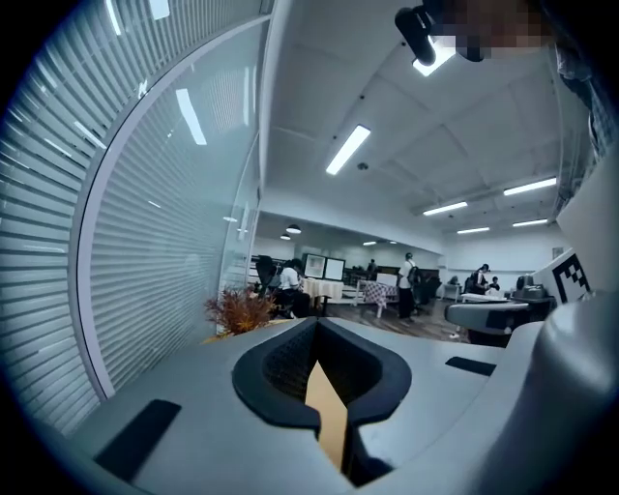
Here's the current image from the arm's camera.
Which is at less depth: pixel (345, 169) or pixel (266, 152)? Return JSON.
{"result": "pixel (266, 152)"}
Which is at less depth: pixel (301, 277) or pixel (207, 185)? Return JSON.
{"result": "pixel (207, 185)"}
Which is at less depth: pixel (267, 275) or pixel (398, 316)? Return JSON.
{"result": "pixel (267, 275)"}
Camera-to-pixel (222, 139) range? (Unit: m) Return JSON.
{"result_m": 0.63}
Please determine how far apart pixel (345, 169) and pixel (222, 139) are. (Unit: m) Return JSON.
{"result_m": 3.40}
